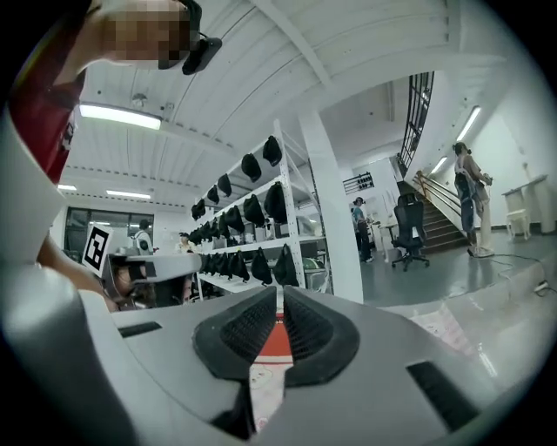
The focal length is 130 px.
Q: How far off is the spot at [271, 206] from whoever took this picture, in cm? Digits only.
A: 81.1
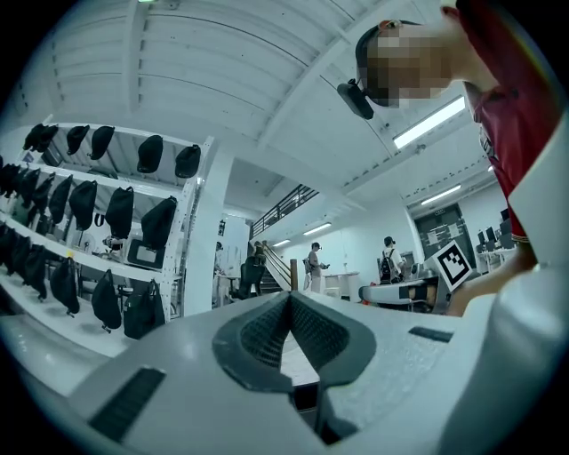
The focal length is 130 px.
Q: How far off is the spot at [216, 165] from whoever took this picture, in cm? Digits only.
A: 129.9
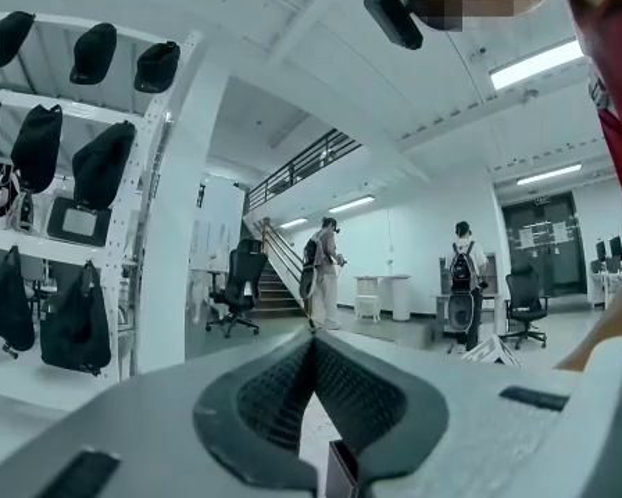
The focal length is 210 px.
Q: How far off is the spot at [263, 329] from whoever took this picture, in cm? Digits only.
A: 257.3
